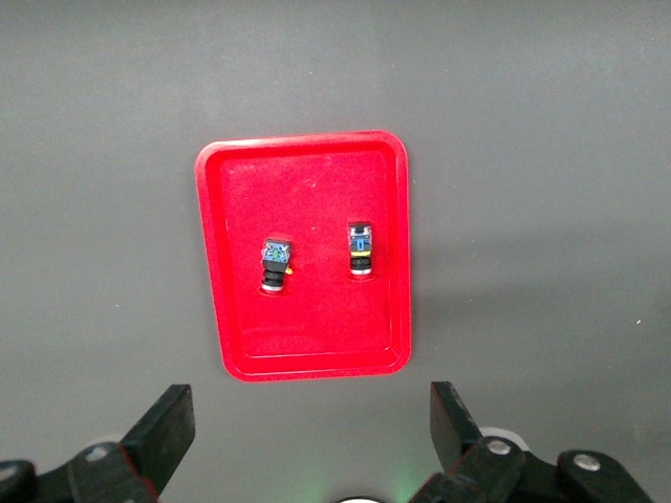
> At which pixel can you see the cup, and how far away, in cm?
The camera can't see the cup from here.
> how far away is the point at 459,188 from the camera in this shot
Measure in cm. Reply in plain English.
I'd estimate 54.1 cm.
